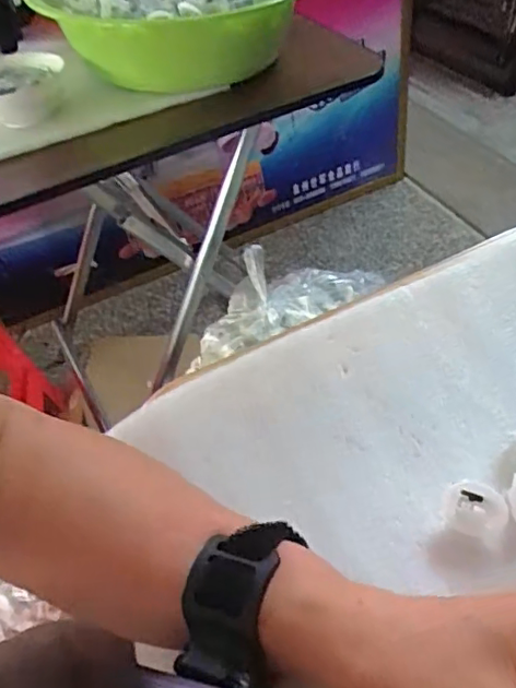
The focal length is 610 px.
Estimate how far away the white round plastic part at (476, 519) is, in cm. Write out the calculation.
Edge pixels: (445, 495), (507, 526)
Physical size: about 3.6 cm
Size in pixels = sqrt((507 - 445)^2 + (526 - 495)^2) = 69 px
Distance from the camera = focal length * physical size / size in pixels = 610 * 3.6 / 69 = 31.8 cm
